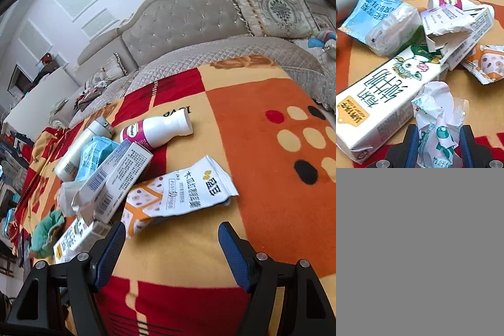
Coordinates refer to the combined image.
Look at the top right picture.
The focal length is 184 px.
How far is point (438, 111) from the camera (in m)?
0.115
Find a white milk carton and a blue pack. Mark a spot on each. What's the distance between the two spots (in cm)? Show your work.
White milk carton: pixel (382, 101), depth ≈ 13.5 cm
Blue pack: pixel (382, 23), depth ≈ 15.0 cm
Difference in the image plane ≈ 6.7 cm
Depth difference = 15.0 − 13.5 = 1.5 cm
Total distance = √(difference in the image plane² + depth difference²) = √(6.7² + 1.5²) = 6.9 cm
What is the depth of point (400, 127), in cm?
16.4
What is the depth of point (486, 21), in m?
0.219
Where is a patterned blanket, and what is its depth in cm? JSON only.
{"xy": [501, 112], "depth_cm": 19.5}
